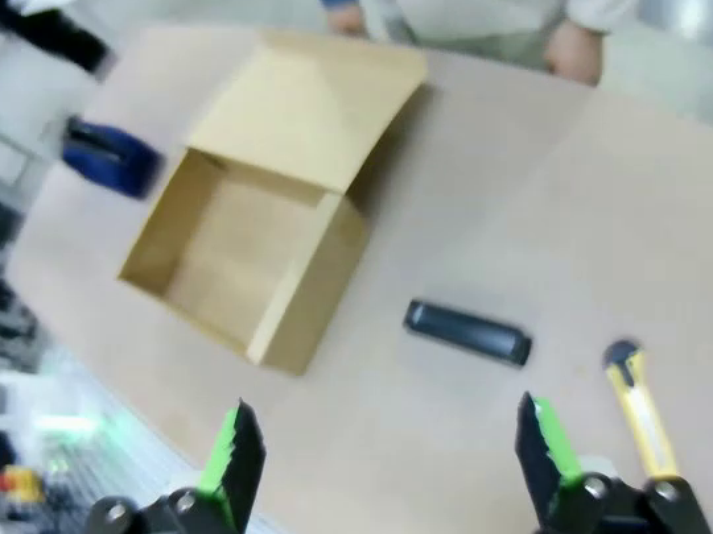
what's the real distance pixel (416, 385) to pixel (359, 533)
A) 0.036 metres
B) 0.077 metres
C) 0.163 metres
C)

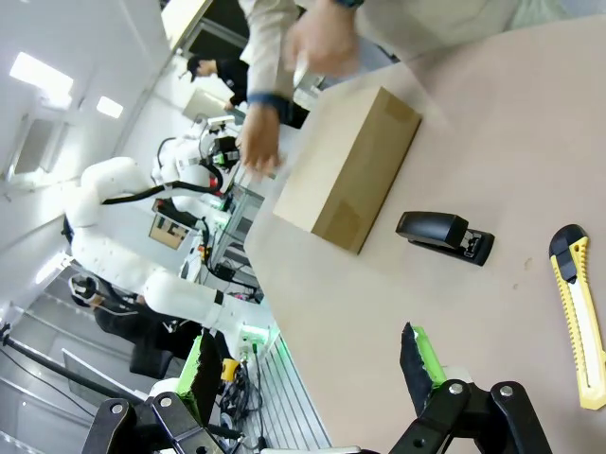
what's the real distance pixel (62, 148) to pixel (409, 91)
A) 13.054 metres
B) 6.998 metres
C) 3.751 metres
C)

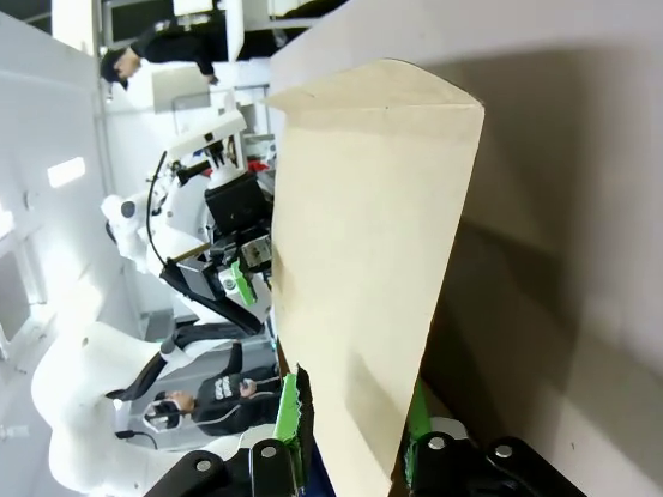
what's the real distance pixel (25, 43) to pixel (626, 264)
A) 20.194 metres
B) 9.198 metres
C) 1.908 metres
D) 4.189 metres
D)

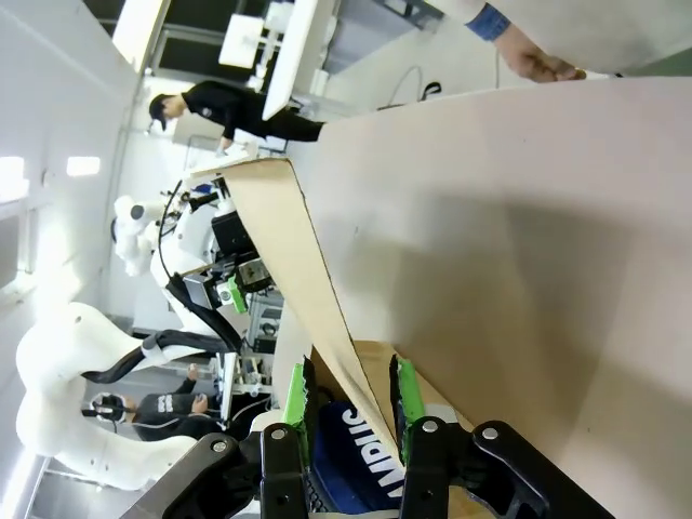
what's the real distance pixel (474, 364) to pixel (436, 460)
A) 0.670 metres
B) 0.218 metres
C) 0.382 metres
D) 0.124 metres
B)

